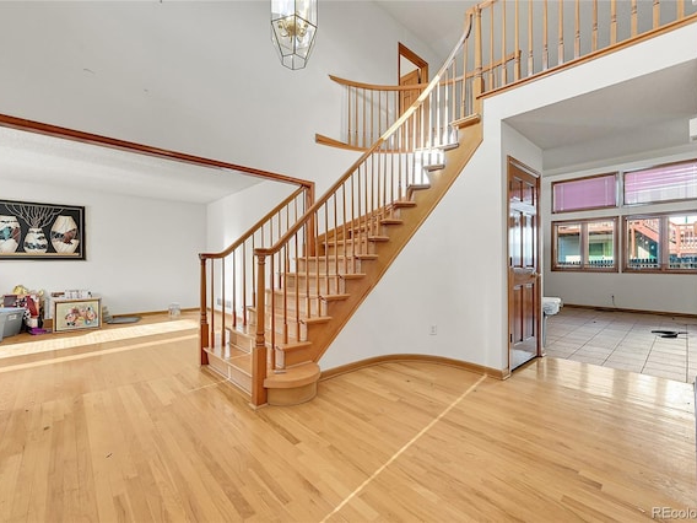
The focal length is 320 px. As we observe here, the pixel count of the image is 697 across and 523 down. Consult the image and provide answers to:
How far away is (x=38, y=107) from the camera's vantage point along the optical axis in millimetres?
2309

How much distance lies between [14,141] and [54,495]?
3.94 metres

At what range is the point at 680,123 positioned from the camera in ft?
15.3

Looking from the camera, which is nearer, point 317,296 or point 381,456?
point 381,456

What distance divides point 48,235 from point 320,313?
5416mm

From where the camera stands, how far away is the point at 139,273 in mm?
6122

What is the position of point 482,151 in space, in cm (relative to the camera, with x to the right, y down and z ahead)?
(130, -107, 311)

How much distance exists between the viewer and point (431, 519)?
135cm

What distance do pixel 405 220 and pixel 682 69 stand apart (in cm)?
225

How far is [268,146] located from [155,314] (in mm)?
4642

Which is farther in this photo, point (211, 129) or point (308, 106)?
point (308, 106)

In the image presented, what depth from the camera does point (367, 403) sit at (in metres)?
2.43

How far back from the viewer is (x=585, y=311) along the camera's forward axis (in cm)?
667

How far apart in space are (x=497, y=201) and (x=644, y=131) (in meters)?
4.01

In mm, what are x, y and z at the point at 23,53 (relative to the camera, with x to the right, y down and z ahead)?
(-2382, -1526, 2234)

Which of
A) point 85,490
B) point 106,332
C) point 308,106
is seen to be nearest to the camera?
point 85,490

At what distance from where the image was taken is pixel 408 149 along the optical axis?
4.05 metres

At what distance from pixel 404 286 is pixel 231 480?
7.62 ft

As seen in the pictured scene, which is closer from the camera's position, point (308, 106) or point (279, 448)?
point (279, 448)

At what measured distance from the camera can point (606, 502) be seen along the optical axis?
4.80ft

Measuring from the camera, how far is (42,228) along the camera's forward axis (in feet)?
16.7

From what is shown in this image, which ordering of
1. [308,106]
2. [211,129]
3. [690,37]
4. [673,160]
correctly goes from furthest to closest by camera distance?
[673,160], [308,106], [211,129], [690,37]

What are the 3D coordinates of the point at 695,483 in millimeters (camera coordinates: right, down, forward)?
(1691, 1082, 1596)
